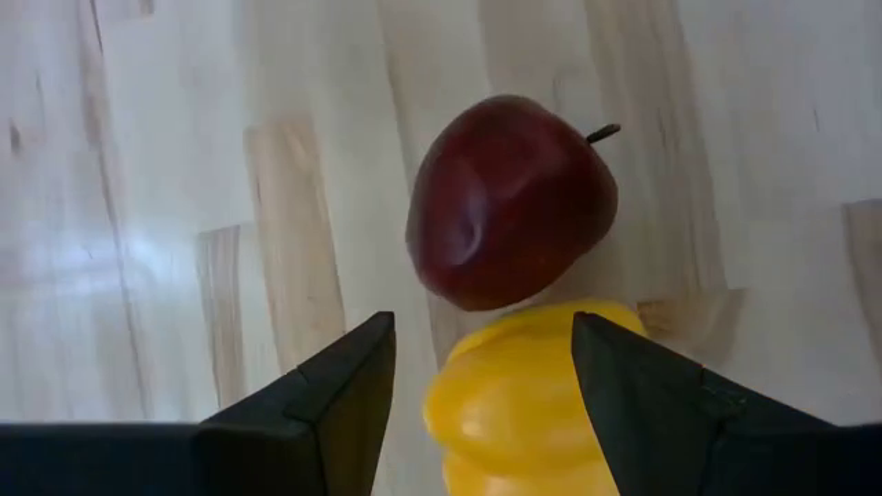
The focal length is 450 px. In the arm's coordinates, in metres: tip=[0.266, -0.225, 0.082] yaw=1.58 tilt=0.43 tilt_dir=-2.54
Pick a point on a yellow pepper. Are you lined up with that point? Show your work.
Yellow pepper: pixel (503, 408)
Spot straight below the gripper: (508, 307)
Error right in the picture: about 0.002 m
Error up in the picture: about -0.028 m
Picture right, in the arm's axes = (cos(yaw), sin(yaw)) = (cos(1.58), sin(1.58)) = (-0.009, 1.000)
Picture up, in the arm's axes = (-sin(yaw), cos(yaw)) = (-1.000, -0.009)
Move = error right * picture right + error up * picture up = 0.002 * (-0.009, 1.000) + (-0.028) * (-1.000, -0.009) = (0.028, 0.002) m
Target = tip + move = (0.266, -0.225) + (0.028, 0.002) = (0.294, -0.223) m
Distance to move = sqrt(0.028^2 + 0.002^2) = 0.028 m
Lined up (within 0.02 m)? 0.028 >= 0.02, so no
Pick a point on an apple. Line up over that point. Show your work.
Apple: pixel (516, 192)
Spot straight below the gripper: (508, 307)
Error right in the picture: about 0.005 m
Error up in the picture: about 0.037 m
Picture right, in the arm's axes = (cos(yaw), sin(yaw)) = (cos(1.58), sin(1.58)) = (-0.009, 1.000)
Picture up, in the arm's axes = (-sin(yaw), cos(yaw)) = (-1.000, -0.009)
Move = error right * picture right + error up * picture up = 0.005 * (-0.009, 1.000) + 0.037 * (-1.000, -0.009) = (-0.037, 0.005) m
Target = tip + move = (0.266, -0.225) + (-0.037, 0.005) = (0.229, -0.220) m
Distance to move = sqrt((-0.037)^2 + 0.005^2) = 0.037 m
Lined up before the move (within 0.02 m)? 0.037 >= 0.02, so no
